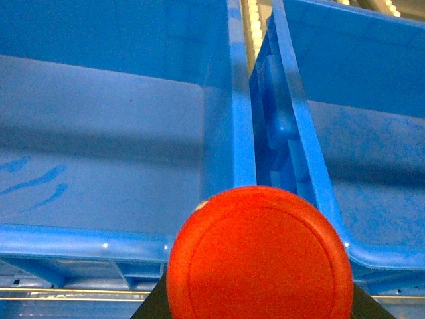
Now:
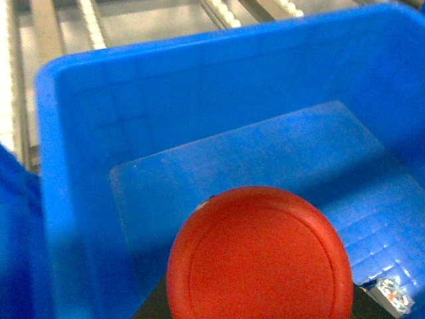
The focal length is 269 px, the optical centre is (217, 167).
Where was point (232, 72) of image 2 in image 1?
[378, 52]
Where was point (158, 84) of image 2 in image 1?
[329, 37]
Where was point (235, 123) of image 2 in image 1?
[351, 100]
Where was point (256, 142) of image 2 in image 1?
[361, 121]
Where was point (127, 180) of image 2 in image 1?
hidden
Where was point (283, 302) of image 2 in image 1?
on the gripper
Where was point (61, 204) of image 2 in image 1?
[290, 58]
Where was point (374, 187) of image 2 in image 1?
out of view
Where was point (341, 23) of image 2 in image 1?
out of view
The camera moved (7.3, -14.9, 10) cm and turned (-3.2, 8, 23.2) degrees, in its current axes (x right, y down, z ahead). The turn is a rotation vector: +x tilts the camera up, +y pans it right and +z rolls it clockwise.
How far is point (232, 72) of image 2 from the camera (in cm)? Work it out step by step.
In image 1: (378, 52)
Lens distortion: small
With the camera's turn undone = (378, 52) rotated by (3.2, -8, -23.2) degrees = (278, -5)
Parallax in y = -5 - 72 = -77 px
Pixels from centre = -5 - 167 = -172 px
Depth = (focal length * move down - pixels from centre * move ahead) / parallax = (269 * (-14.9) - (-172) * 10) / (-77) = (-4008.1 - (-1720)) / (-77) = -2288.1 / (-77) = 29.7 cm
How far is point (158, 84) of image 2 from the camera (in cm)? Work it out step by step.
In image 1: (329, 37)
Lens distortion: small
With the camera's turn undone = (329, 37) rotated by (3.2, -8, -23.2) degrees = (229, -4)
Parallax in y = -4 - 84 = -88 px
Pixels from centre = -4 - 167 = -171 px
Depth = (focal length * move down - pixels from centre * move ahead) / parallax = (269 * (-14.9) - (-171) * 10) / (-88) = (-4008.1 - (-1710)) / (-88) = -2298.1 / (-88) = 26.1 cm
